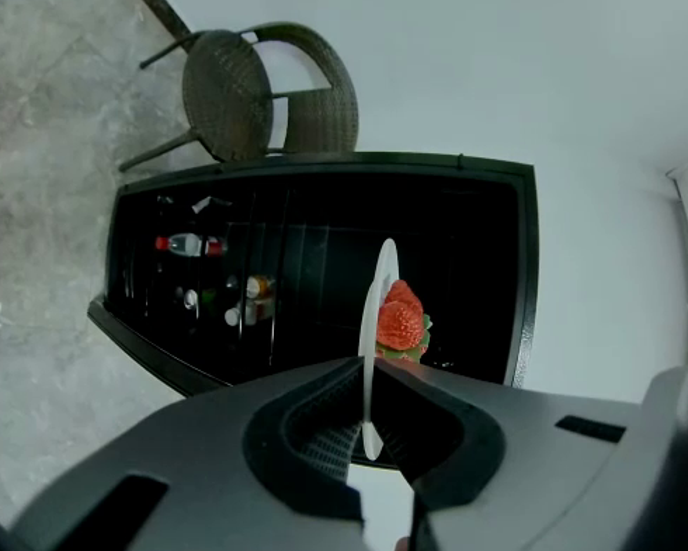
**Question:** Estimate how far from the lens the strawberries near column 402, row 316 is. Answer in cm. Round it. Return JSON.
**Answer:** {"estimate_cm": 12}

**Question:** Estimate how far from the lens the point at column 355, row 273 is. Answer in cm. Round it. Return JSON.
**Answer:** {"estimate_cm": 54}

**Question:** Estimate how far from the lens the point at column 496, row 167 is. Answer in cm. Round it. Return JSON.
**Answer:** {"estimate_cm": 21}

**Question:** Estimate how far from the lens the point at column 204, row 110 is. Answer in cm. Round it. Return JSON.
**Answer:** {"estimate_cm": 37}

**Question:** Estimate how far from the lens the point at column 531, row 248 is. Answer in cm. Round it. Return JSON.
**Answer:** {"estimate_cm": 21}

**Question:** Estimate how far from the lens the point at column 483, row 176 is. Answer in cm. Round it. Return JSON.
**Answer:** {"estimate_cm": 22}

